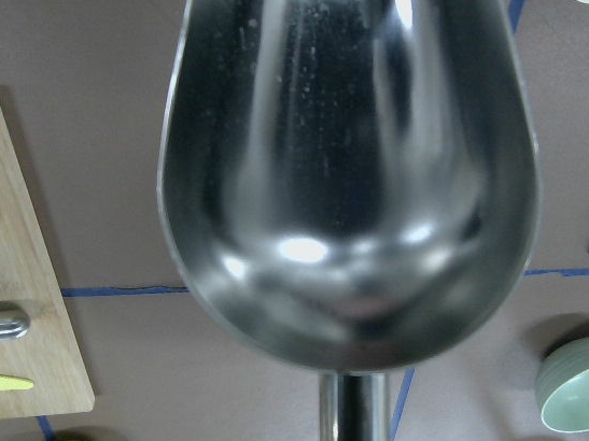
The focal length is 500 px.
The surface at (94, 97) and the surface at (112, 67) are 2.5 centimetres apart.
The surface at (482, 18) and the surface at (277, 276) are 8.6 centimetres apart.
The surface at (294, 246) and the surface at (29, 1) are 28.2 centimetres apart.
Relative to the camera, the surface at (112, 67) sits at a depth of 32.3 centimetres.
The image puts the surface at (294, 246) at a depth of 10.2 centimetres.
